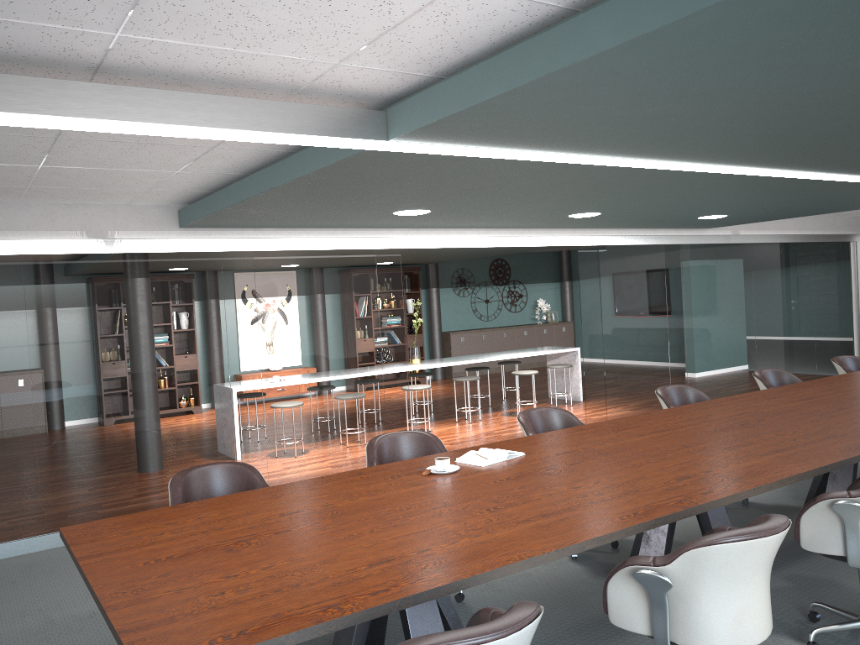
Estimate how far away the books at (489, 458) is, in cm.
342.1
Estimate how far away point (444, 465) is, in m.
3.193
